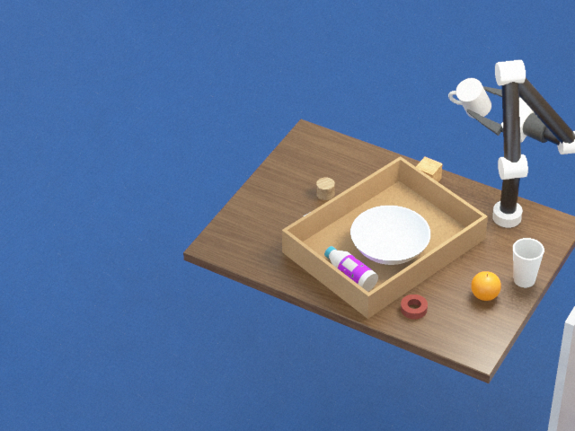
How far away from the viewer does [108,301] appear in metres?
4.779

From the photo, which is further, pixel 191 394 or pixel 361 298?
pixel 191 394

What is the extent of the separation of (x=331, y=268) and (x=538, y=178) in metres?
1.585

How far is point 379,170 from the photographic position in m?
4.014

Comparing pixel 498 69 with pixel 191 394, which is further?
pixel 191 394

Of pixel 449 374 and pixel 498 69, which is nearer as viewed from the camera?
pixel 498 69

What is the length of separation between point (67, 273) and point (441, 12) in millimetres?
1806

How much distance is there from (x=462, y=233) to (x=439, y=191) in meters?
0.171

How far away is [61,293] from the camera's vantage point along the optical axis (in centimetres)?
480.5

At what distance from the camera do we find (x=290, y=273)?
12.654 ft

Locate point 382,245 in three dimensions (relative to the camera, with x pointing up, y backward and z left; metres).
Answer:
(-0.073, -3.914, -0.231)

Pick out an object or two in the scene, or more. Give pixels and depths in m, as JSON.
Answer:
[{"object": "cylinder", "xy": [325, 189], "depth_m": 4.022}, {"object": "mug", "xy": [472, 97], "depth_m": 4.114}]

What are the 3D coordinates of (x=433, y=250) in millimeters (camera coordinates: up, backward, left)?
(-82, -3804, -346)

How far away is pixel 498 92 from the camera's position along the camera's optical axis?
4140 mm

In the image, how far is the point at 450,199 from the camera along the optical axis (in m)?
3.958

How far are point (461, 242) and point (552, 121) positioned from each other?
0.372 meters

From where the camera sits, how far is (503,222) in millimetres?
3952

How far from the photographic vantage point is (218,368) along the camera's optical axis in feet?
15.029
